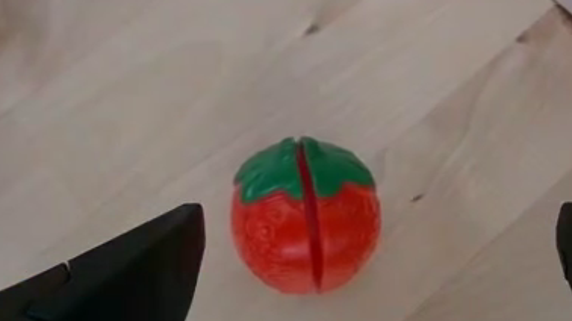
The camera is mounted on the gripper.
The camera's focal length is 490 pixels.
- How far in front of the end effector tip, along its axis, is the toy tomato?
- That'd be 0.014 m.
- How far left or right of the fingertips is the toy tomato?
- It comes to 0.014 m to the left.
